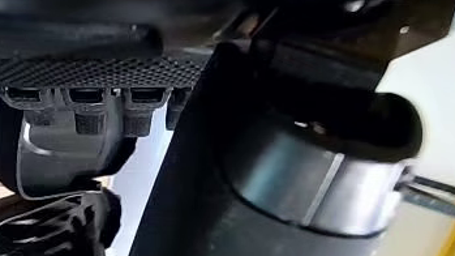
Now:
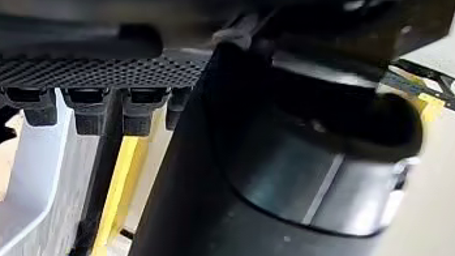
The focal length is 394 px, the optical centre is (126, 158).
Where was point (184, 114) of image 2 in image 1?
on the gripper
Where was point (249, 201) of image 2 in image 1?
on the gripper
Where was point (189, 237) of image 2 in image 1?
on the gripper
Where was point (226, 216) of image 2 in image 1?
on the gripper
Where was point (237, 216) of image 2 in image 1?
on the gripper
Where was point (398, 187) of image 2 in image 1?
on the gripper
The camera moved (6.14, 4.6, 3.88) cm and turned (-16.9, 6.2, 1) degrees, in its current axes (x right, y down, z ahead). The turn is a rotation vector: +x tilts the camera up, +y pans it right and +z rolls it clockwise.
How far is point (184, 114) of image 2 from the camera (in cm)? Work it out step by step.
In image 1: it moves with the camera, so can't triangulate
Depth ~ 7.0 cm
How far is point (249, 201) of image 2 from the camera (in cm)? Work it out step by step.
In image 1: it moves with the camera, so can't triangulate
Depth ~ 6.1 cm
